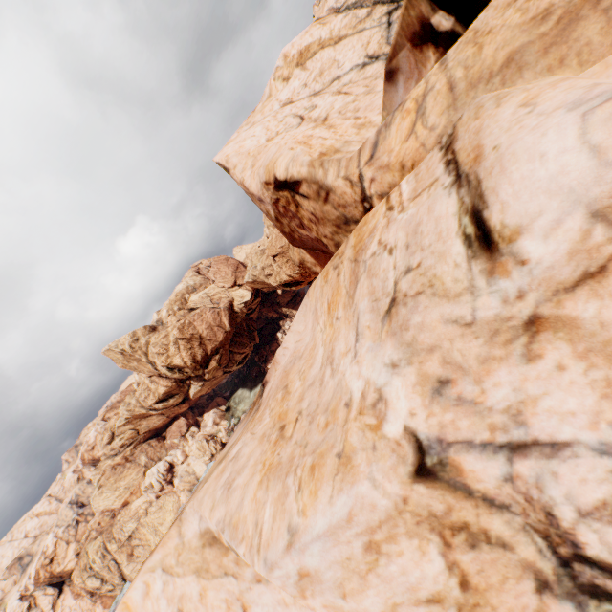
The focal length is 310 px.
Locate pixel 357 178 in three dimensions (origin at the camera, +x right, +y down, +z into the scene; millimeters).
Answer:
(1430, -3569, 8555)

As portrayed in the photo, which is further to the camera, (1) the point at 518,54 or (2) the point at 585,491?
(1) the point at 518,54

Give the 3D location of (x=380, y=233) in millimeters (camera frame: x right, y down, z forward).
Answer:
(1745, -1700, 7207)

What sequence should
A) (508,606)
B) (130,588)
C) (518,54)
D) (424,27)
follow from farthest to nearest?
1. (130,588)
2. (424,27)
3. (518,54)
4. (508,606)

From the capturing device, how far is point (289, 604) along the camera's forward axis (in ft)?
23.2

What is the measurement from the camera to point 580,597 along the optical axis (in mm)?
4102

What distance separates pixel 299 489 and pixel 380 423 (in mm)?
2122

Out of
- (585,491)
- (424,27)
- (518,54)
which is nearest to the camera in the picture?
(585,491)

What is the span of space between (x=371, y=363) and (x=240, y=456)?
4.90 metres

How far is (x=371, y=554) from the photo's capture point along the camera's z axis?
4914mm

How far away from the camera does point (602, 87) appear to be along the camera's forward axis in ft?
12.3

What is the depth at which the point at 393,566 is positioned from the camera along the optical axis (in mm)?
4816

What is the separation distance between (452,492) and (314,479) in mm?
2377

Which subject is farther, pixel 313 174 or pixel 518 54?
pixel 313 174

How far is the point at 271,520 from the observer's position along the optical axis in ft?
19.6

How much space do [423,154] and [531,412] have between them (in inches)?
226

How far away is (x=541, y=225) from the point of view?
149 inches

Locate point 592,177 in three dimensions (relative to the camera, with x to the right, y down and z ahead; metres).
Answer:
(3.21, -1.44, 3.43)

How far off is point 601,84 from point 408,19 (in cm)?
570

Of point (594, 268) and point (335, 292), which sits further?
point (335, 292)

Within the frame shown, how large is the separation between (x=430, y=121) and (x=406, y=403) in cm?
613

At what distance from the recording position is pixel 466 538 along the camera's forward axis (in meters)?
4.50

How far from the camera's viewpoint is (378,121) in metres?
10.9
